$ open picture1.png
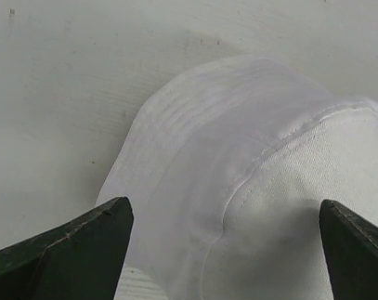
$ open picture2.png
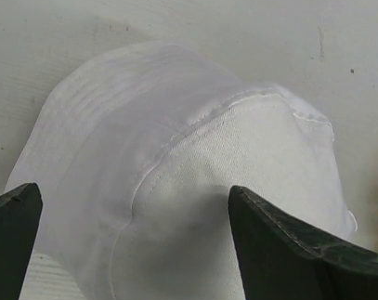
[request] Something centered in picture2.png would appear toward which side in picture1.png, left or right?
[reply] right
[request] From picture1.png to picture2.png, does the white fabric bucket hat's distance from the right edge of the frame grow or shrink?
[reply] grow
